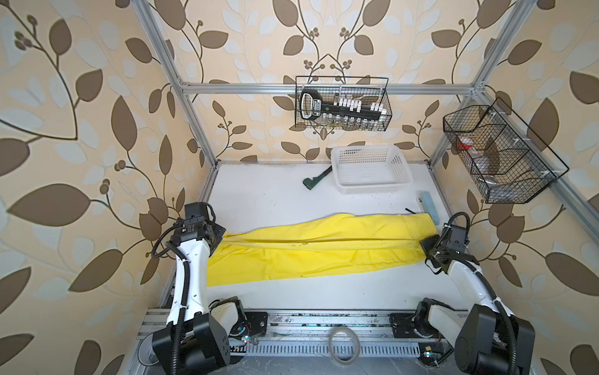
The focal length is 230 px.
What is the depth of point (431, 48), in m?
0.84
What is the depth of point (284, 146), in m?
1.18
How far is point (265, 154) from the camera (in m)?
1.23
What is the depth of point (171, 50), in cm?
84.3
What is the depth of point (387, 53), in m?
0.85
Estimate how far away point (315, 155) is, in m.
1.24
